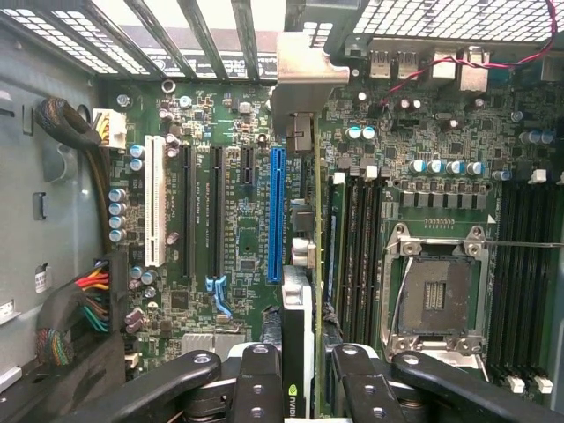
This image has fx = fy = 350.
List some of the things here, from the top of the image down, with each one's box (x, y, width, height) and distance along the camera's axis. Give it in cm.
1. green computer motherboard: [107, 78, 457, 297], 23.9 cm
2. black cable bundle: [34, 97, 77, 155], 17.2 cm
3. white pci slot: [144, 136, 22, 131], 22.4 cm
4. black memory slot: [181, 145, 15, 133], 23.0 cm
5. black memory slot: [208, 147, 17, 131], 22.9 cm
6. blue pcie slot: [267, 148, 19, 135], 23.2 cm
7. black memory slot: [323, 177, 12, 125], 24.2 cm
8. black memory slot: [351, 178, 15, 164], 24.7 cm
9. black memory slot: [363, 180, 19, 165], 24.4 cm
10. black cable bundle: [36, 261, 72, 105], 17.7 cm
11. multicolored wire bundle: [75, 267, 34, 65], 20.7 cm
12. multicolored wire bundle: [36, 329, 36, 37], 17.5 cm

